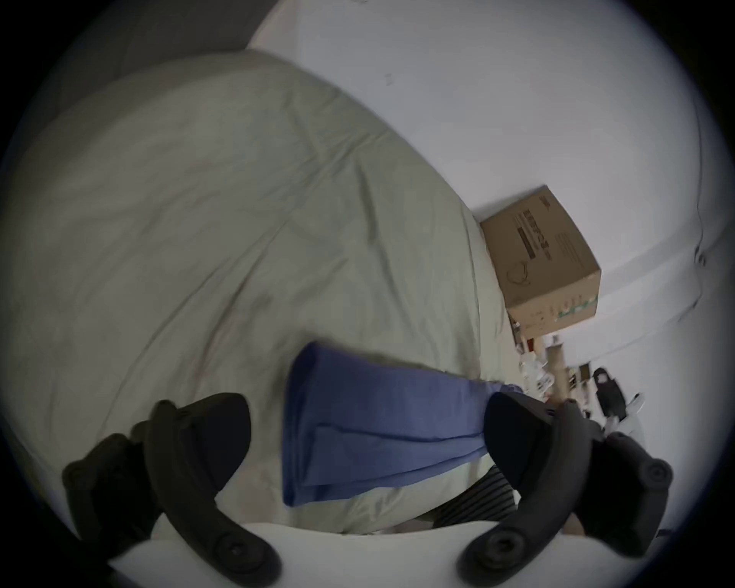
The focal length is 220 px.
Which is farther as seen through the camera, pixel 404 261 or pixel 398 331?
pixel 404 261

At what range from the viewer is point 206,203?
154 millimetres

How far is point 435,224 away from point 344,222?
315mm

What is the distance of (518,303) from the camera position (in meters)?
0.827

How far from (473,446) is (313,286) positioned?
38.7 cm

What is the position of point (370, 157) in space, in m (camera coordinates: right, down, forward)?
(0.005, -0.294, 0.408)

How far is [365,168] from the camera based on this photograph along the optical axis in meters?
0.371

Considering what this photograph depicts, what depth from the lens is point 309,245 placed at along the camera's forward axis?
0.222 meters

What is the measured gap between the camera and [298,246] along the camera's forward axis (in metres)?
0.211

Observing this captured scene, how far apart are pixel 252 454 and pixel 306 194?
0.273m

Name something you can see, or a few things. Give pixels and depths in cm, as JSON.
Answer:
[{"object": "green bed sheet", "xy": [199, 239], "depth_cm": 14.3}, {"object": "blue short-sleeved shirt", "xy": [381, 422], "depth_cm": 20.4}]

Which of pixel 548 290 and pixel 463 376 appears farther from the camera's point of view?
pixel 548 290

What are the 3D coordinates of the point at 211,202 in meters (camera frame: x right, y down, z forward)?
(-0.147, -0.087, 0.158)

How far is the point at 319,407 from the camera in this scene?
166 mm

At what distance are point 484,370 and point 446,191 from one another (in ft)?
2.222

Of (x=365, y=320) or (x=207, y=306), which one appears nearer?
(x=207, y=306)

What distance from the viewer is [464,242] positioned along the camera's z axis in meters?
0.657

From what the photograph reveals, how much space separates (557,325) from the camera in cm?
92.5
